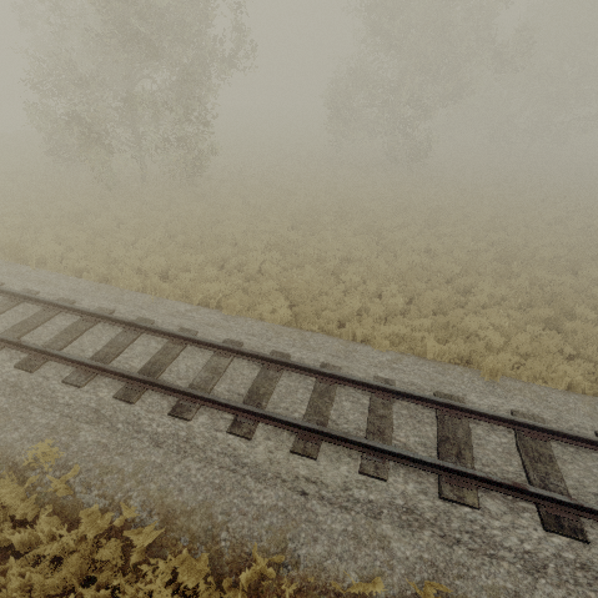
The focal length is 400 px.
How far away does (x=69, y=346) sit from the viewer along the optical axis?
7.74m

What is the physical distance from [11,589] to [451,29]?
3050cm

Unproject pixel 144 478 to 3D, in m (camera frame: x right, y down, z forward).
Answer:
(-2.29, 2.65, 5.48)

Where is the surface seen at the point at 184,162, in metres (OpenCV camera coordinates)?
(-5.49, -6.34, 19.13)

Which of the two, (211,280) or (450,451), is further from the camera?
(211,280)

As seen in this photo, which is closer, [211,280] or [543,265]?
[211,280]

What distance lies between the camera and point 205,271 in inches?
483

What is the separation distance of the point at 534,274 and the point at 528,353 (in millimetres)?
5643

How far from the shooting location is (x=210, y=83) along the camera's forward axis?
19602 mm

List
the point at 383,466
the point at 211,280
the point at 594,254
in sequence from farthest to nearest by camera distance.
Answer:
the point at 594,254, the point at 211,280, the point at 383,466

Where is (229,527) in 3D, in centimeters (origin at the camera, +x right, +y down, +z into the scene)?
(-95, 310, 507)

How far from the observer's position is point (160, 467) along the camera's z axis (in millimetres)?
5693

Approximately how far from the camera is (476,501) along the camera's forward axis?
575cm

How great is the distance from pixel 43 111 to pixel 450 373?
761 inches

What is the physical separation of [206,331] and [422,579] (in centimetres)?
609

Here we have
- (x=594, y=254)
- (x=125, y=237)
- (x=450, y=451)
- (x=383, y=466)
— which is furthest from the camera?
(x=594, y=254)

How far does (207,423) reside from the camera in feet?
21.0

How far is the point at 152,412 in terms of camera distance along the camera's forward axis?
6.45 meters

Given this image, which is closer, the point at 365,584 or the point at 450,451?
the point at 365,584

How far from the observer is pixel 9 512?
4916 mm

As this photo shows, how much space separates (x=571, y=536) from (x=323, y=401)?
391cm

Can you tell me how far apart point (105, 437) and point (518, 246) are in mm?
17514
